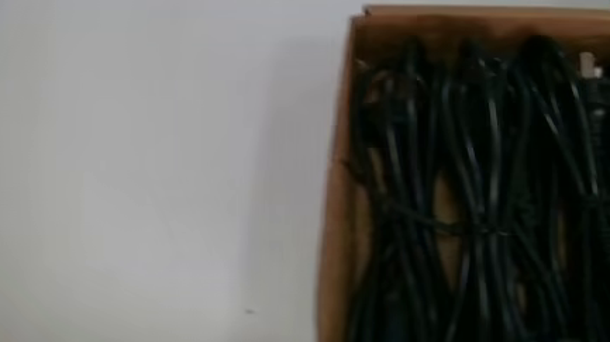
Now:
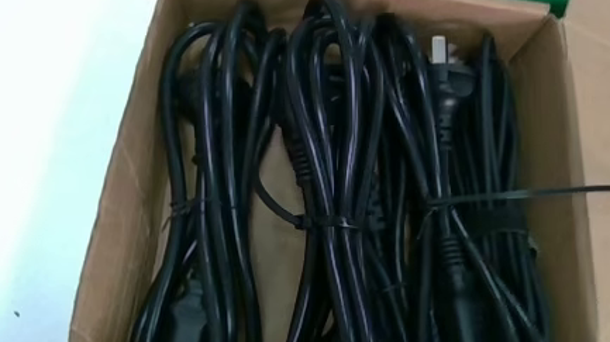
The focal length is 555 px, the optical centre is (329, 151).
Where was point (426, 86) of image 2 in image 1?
[579, 96]
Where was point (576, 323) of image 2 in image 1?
out of view
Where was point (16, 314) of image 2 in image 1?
[250, 312]
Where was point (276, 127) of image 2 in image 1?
[445, 143]
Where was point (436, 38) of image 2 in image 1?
[583, 54]
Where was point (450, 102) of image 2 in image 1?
[600, 111]
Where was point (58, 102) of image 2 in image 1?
[258, 136]
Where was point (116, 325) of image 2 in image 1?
[338, 316]
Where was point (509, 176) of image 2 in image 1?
out of view
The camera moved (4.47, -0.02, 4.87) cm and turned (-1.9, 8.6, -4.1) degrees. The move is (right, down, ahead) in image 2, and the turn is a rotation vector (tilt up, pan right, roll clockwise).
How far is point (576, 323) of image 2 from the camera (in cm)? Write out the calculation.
Match in image 1: out of view, so can't triangulate
Depth ≈ 23.5 cm
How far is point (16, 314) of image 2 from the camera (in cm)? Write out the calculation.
Match in image 1: (250, 312)
Lens distortion: small
Without the rotation = (250, 312) rotated by (1.9, -8.6, 4.1) degrees = (153, 288)
Disparity in x = 153 - 16 = 137 px
Pixels from centre = 153 - 329 = -176 px
Depth = (focal length * move right - pixels from centre * move ahead) / disparity = (555 * 4.47 - (-176) * 4.87) / 137 = (2480.85 - (-857.12)) / 137 = 3337.97 / 137 = 24.4 cm
